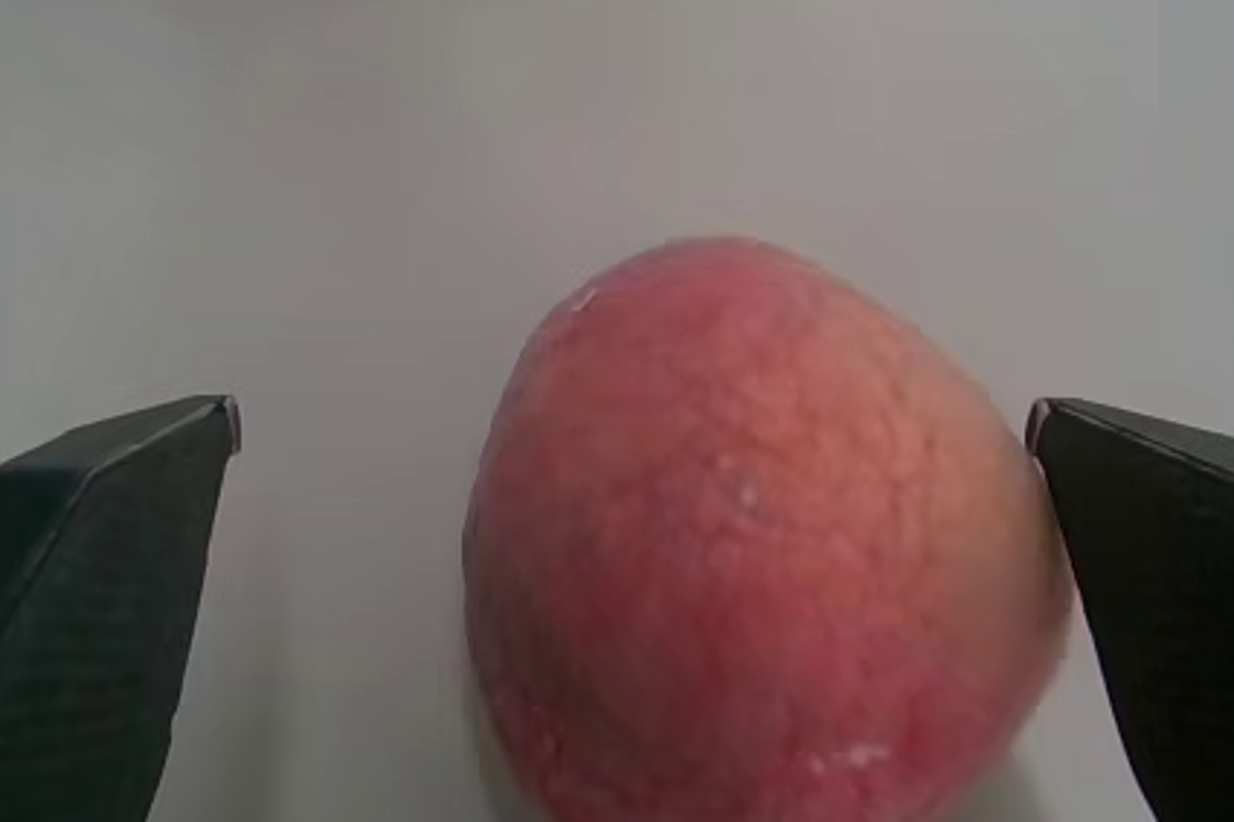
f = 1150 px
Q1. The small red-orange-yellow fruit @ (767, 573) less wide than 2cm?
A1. no

